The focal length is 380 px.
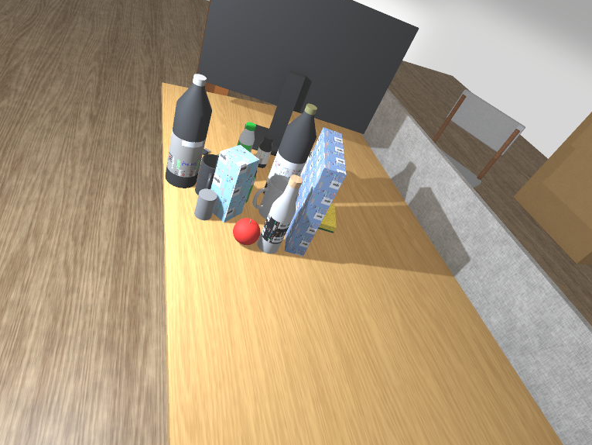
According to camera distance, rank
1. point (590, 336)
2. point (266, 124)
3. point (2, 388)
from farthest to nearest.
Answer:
point (266, 124) → point (2, 388) → point (590, 336)

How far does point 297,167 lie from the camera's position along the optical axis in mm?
1091

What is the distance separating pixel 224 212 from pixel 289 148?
251 millimetres

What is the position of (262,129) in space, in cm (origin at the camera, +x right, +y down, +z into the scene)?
(-12.8, -35.7, 146.1)

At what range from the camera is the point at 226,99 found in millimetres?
1554

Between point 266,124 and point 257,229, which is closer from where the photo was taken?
point 257,229

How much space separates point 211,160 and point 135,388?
827 mm

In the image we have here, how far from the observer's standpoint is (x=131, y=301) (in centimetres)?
151.7

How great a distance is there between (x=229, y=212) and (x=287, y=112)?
19.01 inches

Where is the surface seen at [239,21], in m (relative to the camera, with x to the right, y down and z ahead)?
(-0.170, -0.605, 1.150)

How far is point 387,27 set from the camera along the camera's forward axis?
1165 mm

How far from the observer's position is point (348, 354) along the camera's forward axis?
0.867 meters

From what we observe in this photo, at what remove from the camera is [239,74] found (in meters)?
1.256

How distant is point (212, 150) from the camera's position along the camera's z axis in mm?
1264

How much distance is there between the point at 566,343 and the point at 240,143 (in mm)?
1013

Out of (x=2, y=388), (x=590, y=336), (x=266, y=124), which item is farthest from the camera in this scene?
(x=266, y=124)

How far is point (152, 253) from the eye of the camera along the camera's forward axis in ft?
5.627

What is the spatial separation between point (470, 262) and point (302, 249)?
1.757 feet

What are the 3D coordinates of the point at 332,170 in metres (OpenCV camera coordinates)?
(0.082, -0.116, 0.862)

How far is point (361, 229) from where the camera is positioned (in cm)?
123.0

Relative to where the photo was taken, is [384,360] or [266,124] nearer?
[384,360]

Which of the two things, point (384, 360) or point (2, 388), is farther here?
point (2, 388)

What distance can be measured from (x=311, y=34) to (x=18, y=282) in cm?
136.3
